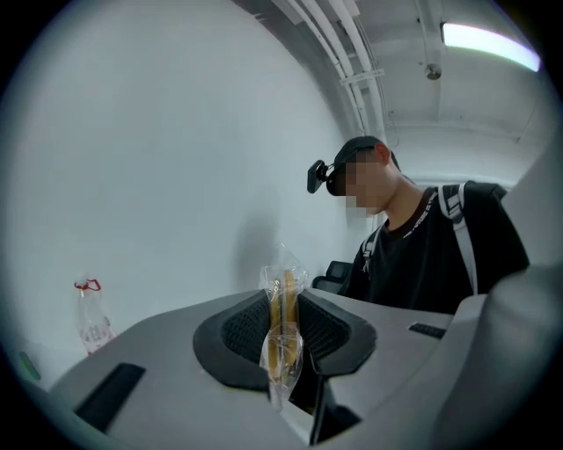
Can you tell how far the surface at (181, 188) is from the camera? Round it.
~32 centimetres
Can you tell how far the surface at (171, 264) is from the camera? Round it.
~31 centimetres
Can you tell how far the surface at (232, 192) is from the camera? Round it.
~45 centimetres
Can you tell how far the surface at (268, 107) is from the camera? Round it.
~53 centimetres
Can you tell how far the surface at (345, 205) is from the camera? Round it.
~162 centimetres
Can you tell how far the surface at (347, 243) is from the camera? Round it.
~182 centimetres
